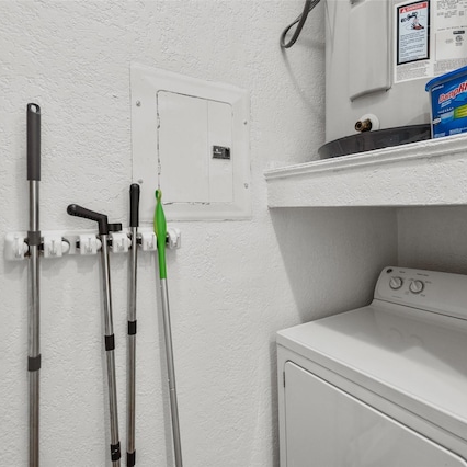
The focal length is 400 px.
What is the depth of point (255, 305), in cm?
123.7
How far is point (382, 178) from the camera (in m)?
0.89
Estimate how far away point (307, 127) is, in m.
1.34
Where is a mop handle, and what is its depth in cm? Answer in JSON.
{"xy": [106, 322], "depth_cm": 95.3}
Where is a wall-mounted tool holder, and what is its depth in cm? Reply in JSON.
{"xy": [83, 242], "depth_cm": 93.2}
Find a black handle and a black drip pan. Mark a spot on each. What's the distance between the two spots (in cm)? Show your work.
Black handle: at (33, 141), depth: about 86.5 cm
Black drip pan: at (375, 140), depth: about 100.2 cm
Difference across the image: about 78.2 cm
Depth difference = 100.2 - 86.5 = 13.7 cm
Distance = sqrt(difference across the image^2 + depth difference^2) = sqrt(78.2^2 + 13.7^2) = 79.4 cm
